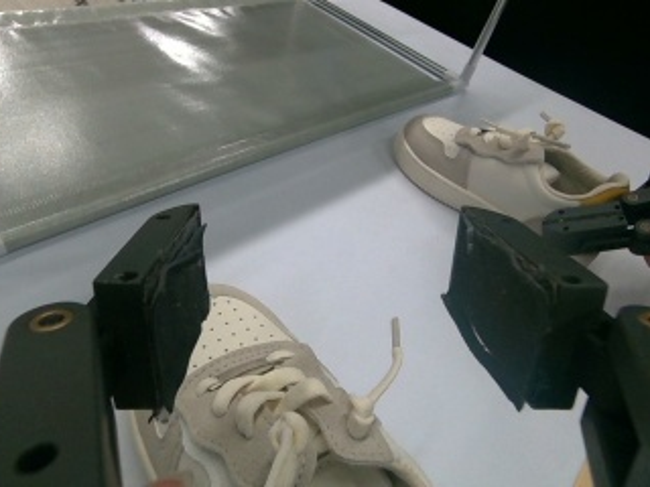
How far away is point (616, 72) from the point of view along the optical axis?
62.1 cm

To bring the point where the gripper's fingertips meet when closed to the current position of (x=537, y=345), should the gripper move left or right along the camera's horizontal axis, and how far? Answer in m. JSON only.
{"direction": "right", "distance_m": 0.038}

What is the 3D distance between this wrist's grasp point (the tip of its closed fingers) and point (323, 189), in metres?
0.207

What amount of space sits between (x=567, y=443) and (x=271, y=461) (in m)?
0.176

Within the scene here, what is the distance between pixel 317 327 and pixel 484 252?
0.146 m

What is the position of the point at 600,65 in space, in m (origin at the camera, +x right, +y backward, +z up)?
(0.381, -0.628, 0.247)

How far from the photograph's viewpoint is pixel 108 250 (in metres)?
0.231

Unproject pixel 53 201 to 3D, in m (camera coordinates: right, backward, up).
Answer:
(-0.154, -0.242, 0.024)

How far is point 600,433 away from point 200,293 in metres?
0.078

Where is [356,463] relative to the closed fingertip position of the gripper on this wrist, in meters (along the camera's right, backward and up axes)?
(0.009, -0.013, -0.065)

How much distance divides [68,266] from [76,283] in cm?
1.2

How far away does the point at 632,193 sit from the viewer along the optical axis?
0.254 m

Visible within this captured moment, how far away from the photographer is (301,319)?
232 millimetres

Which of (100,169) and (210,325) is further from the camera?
(100,169)

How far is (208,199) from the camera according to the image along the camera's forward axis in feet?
0.907

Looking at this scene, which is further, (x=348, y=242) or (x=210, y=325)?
(x=348, y=242)

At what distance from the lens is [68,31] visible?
1.215 feet

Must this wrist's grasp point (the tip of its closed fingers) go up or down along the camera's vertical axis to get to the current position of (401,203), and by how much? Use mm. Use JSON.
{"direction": "up", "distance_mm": 24}

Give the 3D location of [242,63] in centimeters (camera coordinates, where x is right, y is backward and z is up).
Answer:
(-7.7, -40.5, 16.7)

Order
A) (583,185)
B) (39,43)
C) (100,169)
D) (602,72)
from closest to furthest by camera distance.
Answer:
(100,169) → (583,185) → (39,43) → (602,72)

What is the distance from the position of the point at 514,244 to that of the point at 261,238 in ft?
0.630

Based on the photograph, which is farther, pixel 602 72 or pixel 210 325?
pixel 602 72

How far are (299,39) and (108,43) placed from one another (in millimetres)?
194

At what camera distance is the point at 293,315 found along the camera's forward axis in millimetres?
232

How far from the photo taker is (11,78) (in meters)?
0.309

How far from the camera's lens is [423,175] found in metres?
0.327

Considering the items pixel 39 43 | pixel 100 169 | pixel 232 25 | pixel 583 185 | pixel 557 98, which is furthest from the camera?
pixel 557 98
